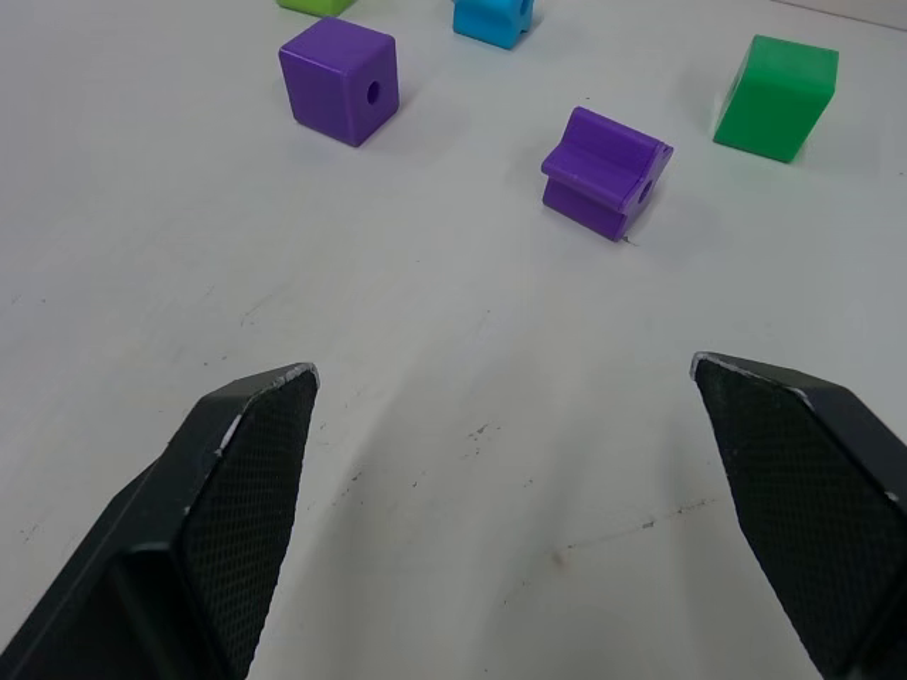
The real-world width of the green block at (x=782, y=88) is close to 31 mm.
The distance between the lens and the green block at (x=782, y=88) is 190 mm.
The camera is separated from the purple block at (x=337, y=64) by 186 mm.
